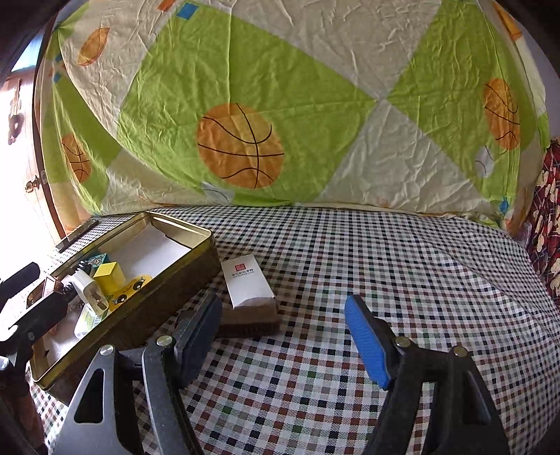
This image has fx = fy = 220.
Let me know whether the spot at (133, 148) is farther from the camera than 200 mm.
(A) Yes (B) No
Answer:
(A) Yes
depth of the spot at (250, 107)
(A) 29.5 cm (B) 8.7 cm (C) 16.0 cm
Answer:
(A) 29.5 cm
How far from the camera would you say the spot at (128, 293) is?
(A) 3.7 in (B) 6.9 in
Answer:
(B) 6.9 in
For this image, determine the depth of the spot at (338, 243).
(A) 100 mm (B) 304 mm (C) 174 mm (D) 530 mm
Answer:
(B) 304 mm
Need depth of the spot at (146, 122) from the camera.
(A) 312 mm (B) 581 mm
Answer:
(A) 312 mm
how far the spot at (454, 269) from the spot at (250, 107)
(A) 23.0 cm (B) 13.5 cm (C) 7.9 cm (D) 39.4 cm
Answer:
(D) 39.4 cm
